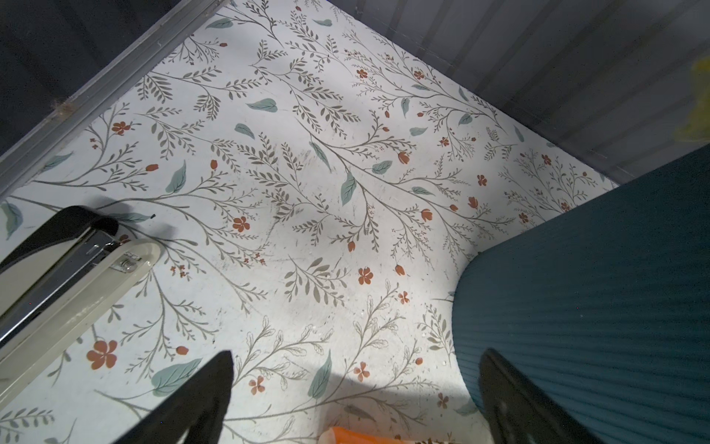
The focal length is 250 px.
1. What is the current distance between the fingertips and the bin at [595, 288]?
A) 73 millimetres
B) 151 millimetres
C) 35 millimetres
D) 17 millimetres
B
